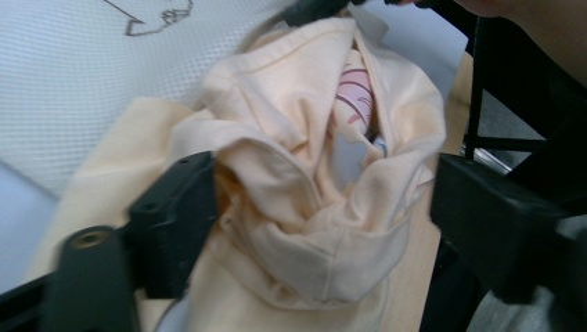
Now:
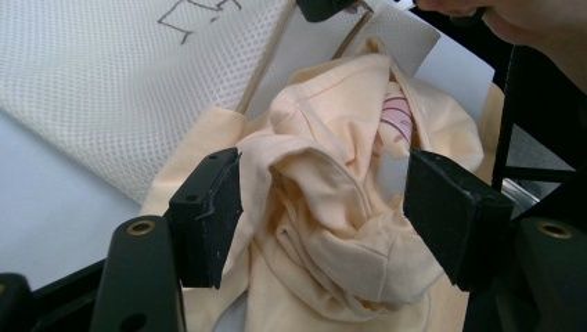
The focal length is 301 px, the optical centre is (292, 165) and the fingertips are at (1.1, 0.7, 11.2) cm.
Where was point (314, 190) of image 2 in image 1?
[254, 181]
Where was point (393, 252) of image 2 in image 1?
[340, 250]
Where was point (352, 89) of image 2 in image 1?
[306, 60]
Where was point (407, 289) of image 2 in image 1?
[354, 288]
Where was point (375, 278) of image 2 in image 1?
[320, 278]
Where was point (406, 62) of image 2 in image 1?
[372, 28]
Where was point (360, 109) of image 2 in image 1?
[314, 85]
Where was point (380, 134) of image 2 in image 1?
[334, 114]
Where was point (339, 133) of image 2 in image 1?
[289, 112]
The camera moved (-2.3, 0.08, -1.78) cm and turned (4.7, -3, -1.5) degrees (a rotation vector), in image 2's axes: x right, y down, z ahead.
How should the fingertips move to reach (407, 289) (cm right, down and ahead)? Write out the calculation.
Match in image 1: (354, 288)
Lens distortion: small
Corrected for the turn = (354, 288) rotated by (-4.7, 3, 1.5) degrees = (370, 322)
Disparity in x = 370 - 407 = -37 px
Pixels from centre = 370 - 292 = 78 px
Depth = (focal length * move right - pixels from centre * move ahead) / disparity = (301 * (-2.3) - 78 * (-1.78)) / (-37) = (-692.3 - (-138.84)) / (-37) = -553.46 / (-37) = 15.0 cm
Right of the camera = (x - centre x) * depth / focal length = (407 - 292) * 15.0 / 301 = 5.7 cm
Down from the camera = (y - centre y) * depth / focal length = (289 - 165) * 15.0 / 301 = 6.2 cm
Offset = (right, down, depth) - fingertips = (5.7, 6.2, 15.0) - (1.1, 0.7, 11.2) = (4.6, 5.5, 3.8) cm
Would the fingertips close on that exact spot? no
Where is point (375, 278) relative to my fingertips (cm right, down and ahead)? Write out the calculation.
Match in image 1: (320, 278)
Lens distortion: small
Corrected for the turn = (320, 278) rotated by (-4.7, 3, 1.5) degrees = (334, 309)
Disparity in x = 334 - 375 = -41 px
Pixels from centre = 334 - 292 = 42 px
Depth = (focal length * move right - pixels from centre * move ahead) / disparity = (301 * (-2.3) - 42 * (-1.78)) / (-41) = (-692.3 - (-74.76)) / (-41) = -617.54 / (-41) = 15.1 cm
Right of the camera = (x - centre x) * depth / focal length = (375 - 292) * 15.1 / 301 = 4.2 cm
Down from the camera = (y - centre y) * depth / focal length = (278 - 165) * 15.1 / 301 = 5.7 cm
Offset = (right, down, depth) - fingertips = (4.2, 5.7, 15.1) - (1.1, 0.7, 11.2) = (3.1, 5.0, 3.9) cm
Would the fingertips close on that exact spot? no
